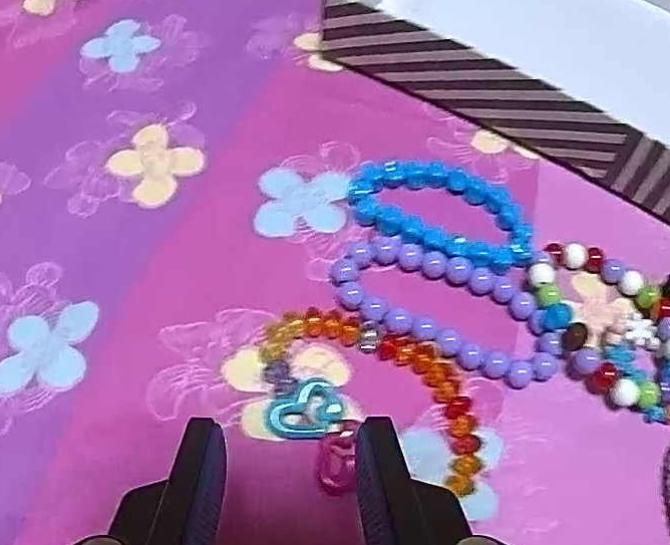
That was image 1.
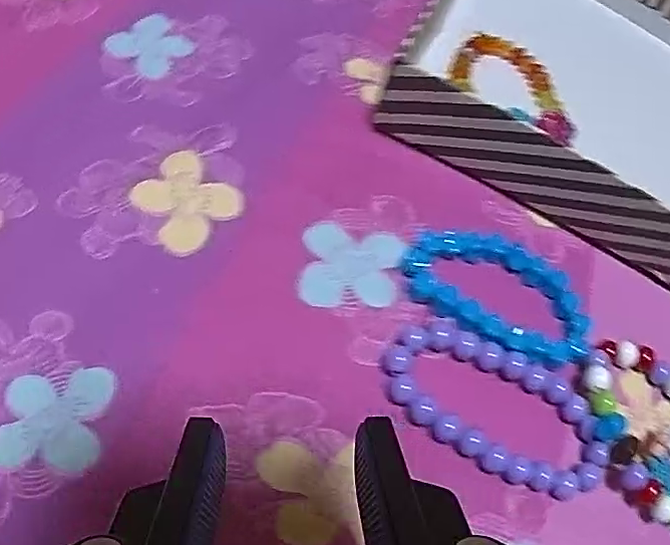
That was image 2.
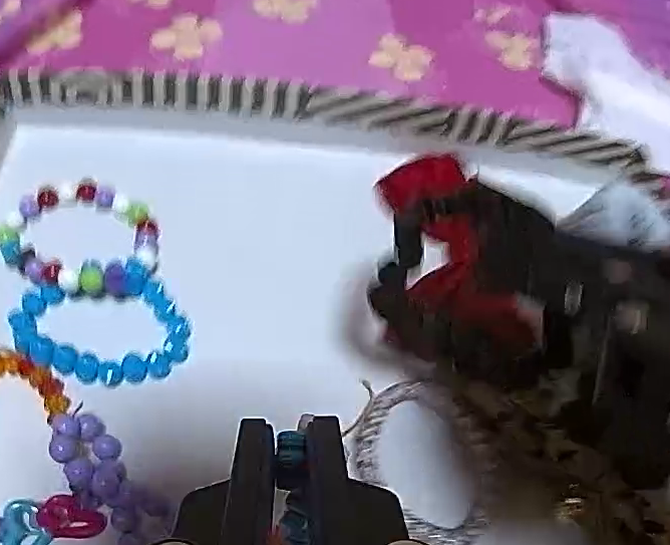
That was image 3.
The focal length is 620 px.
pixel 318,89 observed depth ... 27 centimeters
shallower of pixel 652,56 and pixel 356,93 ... Pixel 356,93
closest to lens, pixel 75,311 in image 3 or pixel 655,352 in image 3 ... Pixel 655,352 in image 3
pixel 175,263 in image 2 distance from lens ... 20 centimeters
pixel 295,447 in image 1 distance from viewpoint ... 18 centimeters
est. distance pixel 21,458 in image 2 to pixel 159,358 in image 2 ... 5 centimeters
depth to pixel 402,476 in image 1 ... 10 centimeters
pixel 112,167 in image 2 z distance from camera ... 21 centimeters
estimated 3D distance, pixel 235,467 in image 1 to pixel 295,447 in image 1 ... 2 centimeters
